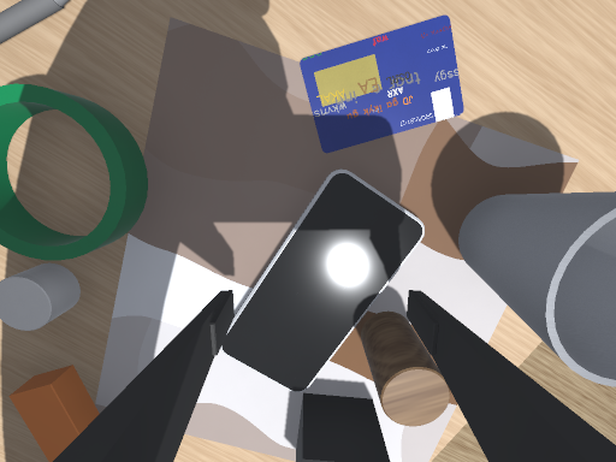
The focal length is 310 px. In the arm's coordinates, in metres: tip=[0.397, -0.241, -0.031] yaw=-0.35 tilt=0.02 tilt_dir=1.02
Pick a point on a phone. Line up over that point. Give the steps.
Phone: pixel (321, 280)
Going straight down, the gripper lands at: (318, 285)
Error right in the image ≈ 0.001 m
Error up in the image ≈ 0.003 m
Image right, in the arm's axes = (cos(yaw), sin(yaw)) = (cos(-0.35), sin(-0.35)) = (0.939, -0.343)
Image up, in the arm's axes = (-sin(yaw), cos(yaw)) = (0.343, 0.939)
Move = error right * image right + error up * image up = 0.001 * (0.939, -0.343) + 0.003 * (0.343, 0.939) = (0.002, 0.002) m
Target = tip + move = (0.397, -0.241) + (0.002, 0.002) = (0.399, -0.239) m
Distance to move = sqrt(0.002^2 + 0.002^2) = 0.003 m
Lined up already (within 0.02 m)? 0.003 < 0.02, so yes
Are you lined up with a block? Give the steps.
Block: pixel (54, 408)
Going straight down, the gripper lands at: (318, 285)
Error right in the image ≈ -0.172 m
Error up in the image ≈ -0.082 m
Image right, in the arm's axes = (cos(yaw), sin(yaw)) = (cos(-0.35), sin(-0.35)) = (0.939, -0.343)
Image up, in the arm's axes = (-sin(yaw), cos(yaw)) = (0.343, 0.939)
Move = error right * image right + error up * image up = -0.172 * (0.939, -0.343) + (-0.082) * (0.343, 0.939) = (-0.190, -0.018) m
Target = tip + move = (0.397, -0.241) + (-0.190, -0.018) = (0.207, -0.259) m
Distance to move = sqrt((-0.190)^2 + (-0.018)^2) = 0.191 m
Lined up (within 0.02 m)? 0.191 >= 0.02, so no
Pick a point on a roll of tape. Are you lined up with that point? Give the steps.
Roll of tape: pixel (118, 159)
Going straight down, the gripper lands at: (318, 285)
Error right in the image ≈ -0.108 m
Error up in the image ≈ 0.077 m
Image right, in the arm's axes = (cos(yaw), sin(yaw)) = (cos(-0.35), sin(-0.35)) = (0.939, -0.343)
Image up, in the arm's axes = (-sin(yaw), cos(yaw)) = (0.343, 0.939)
Move = error right * image right + error up * image up = -0.108 * (0.939, -0.343) + 0.077 * (0.343, 0.939) = (-0.075, 0.109) m
Target = tip + move = (0.397, -0.241) + (-0.075, 0.109) = (0.322, -0.132) m
Distance to move = sqrt((-0.075)^2 + 0.109^2) = 0.132 m
Lined up (within 0.02 m)? 0.132 >= 0.02, so no
